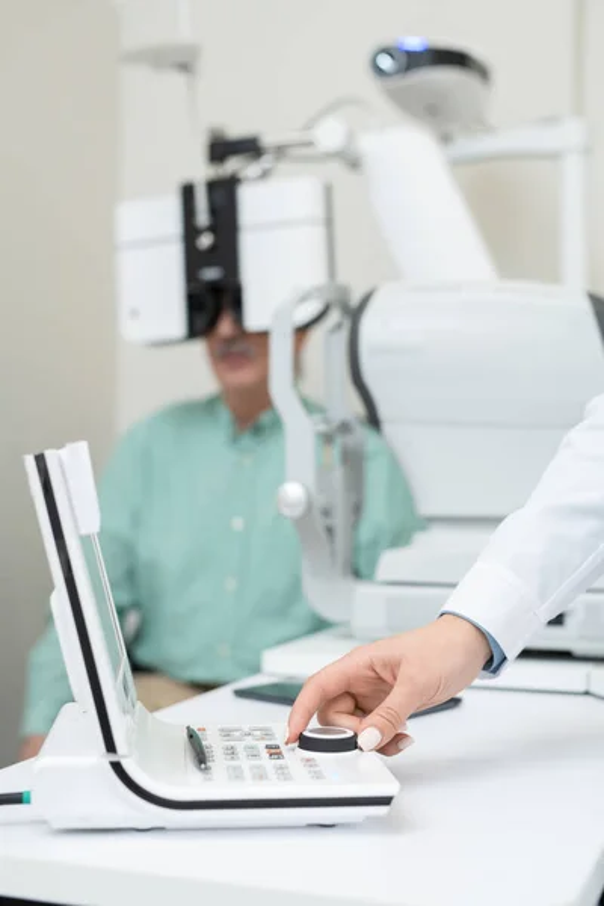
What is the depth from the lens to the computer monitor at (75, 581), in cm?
77.3
